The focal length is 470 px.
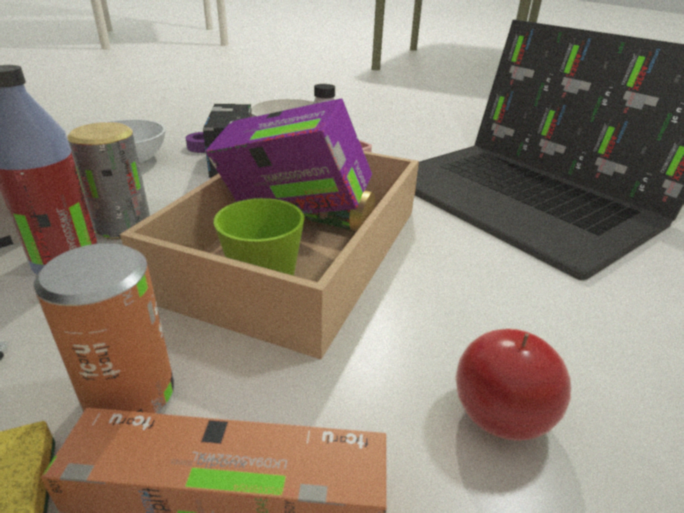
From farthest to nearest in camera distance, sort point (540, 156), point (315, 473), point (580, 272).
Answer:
point (540, 156) > point (580, 272) > point (315, 473)

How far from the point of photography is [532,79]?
746 millimetres

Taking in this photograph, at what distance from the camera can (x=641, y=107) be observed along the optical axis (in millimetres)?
636

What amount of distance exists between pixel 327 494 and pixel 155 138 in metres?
0.620

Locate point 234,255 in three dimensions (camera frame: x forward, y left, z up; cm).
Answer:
(43.4, 9.8, 0.1)

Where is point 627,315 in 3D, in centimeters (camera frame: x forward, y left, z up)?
(47.5, -28.6, -5.9)

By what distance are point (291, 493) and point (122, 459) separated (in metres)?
0.105

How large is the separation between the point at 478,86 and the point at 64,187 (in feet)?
3.596

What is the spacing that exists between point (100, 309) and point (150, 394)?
0.285 feet

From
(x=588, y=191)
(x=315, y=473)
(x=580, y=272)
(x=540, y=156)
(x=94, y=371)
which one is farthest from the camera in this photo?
(x=540, y=156)

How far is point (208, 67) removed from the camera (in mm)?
1360

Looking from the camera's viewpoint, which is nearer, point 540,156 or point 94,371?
point 94,371

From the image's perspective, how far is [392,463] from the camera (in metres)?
0.329

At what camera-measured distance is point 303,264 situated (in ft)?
1.725

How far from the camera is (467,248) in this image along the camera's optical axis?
0.572 meters

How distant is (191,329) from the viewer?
436 mm

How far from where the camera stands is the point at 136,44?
5.287ft

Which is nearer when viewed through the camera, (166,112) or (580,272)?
(580,272)

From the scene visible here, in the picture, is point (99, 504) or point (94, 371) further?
point (94, 371)

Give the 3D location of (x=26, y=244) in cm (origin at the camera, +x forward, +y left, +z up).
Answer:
(47.8, 31.8, 1.2)

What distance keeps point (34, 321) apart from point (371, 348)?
0.312m

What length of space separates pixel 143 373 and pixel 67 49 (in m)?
1.578

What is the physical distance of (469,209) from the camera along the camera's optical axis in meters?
0.634
